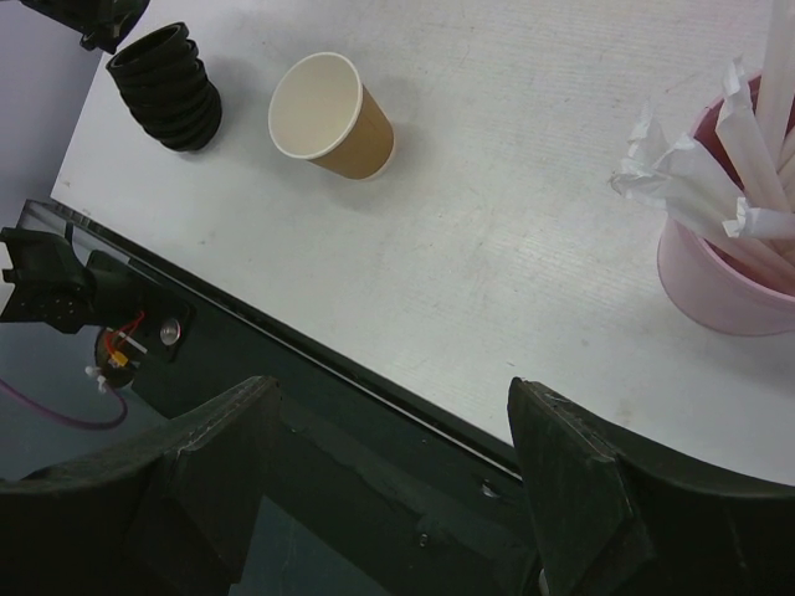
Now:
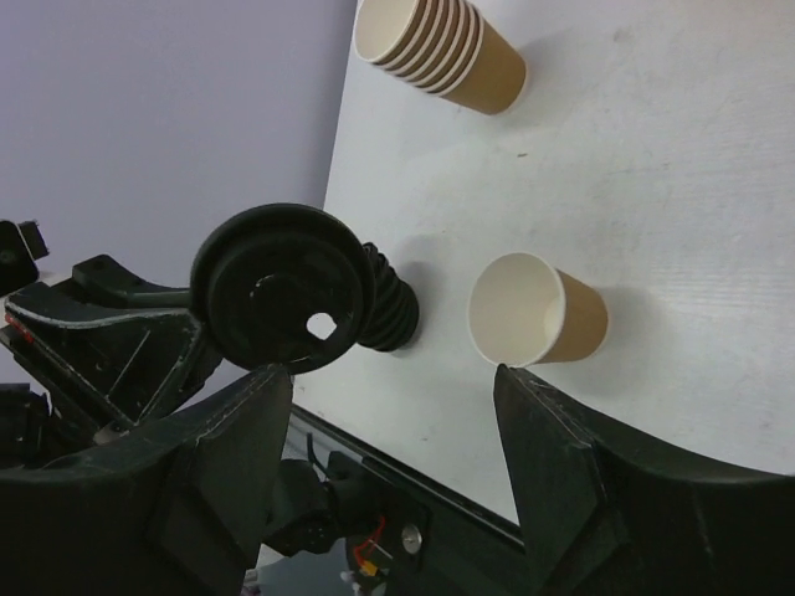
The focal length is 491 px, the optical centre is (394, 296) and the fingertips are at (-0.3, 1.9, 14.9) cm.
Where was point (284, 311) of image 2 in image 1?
out of view
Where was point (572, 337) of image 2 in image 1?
[359, 144]
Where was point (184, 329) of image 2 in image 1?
out of view
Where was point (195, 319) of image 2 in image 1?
out of view
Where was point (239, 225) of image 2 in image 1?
out of view
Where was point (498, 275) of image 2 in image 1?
[308, 74]
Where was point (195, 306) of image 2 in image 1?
out of view
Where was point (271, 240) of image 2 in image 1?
out of view
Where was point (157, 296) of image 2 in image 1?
out of view
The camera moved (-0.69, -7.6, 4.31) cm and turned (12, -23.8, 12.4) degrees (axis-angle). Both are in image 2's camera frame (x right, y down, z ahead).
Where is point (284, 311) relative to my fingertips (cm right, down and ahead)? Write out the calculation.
Match in image 1: out of view, so can't triangulate
Estimated depth ≈ 22.5 cm
Right of the camera = (x - centre x) × depth / focal length = (284 - 394) × 22.5 / 491 = -5.0 cm
Down from the camera = (y - centre y) × depth / focal length = (311 - 296) × 22.5 / 491 = 0.7 cm
Offset = (right, down, depth) - fingertips = (-5.0, 0.7, 22.5) - (-0.3, 1.9, 14.9) = (-4.7, -1.2, 7.6) cm
If I closed now, would that point be between the fingertips? no
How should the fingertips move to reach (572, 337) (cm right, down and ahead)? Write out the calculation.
Match in image 1: (359, 144)
Lens distortion: small
Corrected for the turn = (359, 144) rotated by (-12, 23.8, -12.4) degrees = (544, 236)
Shift in y = 236 - 337 = -101 px
Pixels from centre = 236 - 296 = -60 px
Depth = (focal length × move down - pixels from centre × move ahead) / shift = (491 × (-7.6) - (-60) × 4.31) / (-101) = (-3731.6 - (-258.6)) / (-101) = -3473 / (-101) = 34.4 cm
Right of the camera = (x - centre x) × depth / focal length = (572 - 394) × 34.4 / 491 = 12.5 cm
Down from the camera = (y - centre y) × depth / focal length = (337 - 296) × 34.4 / 491 = 2.9 cm
Offset = (right, down, depth) - fingertips = (12.5, 2.9, 34.4) - (-0.3, 1.9, 14.9) = (12.8, 1.0, 19.5) cm
If I closed now, would that point be between the fingertips? no
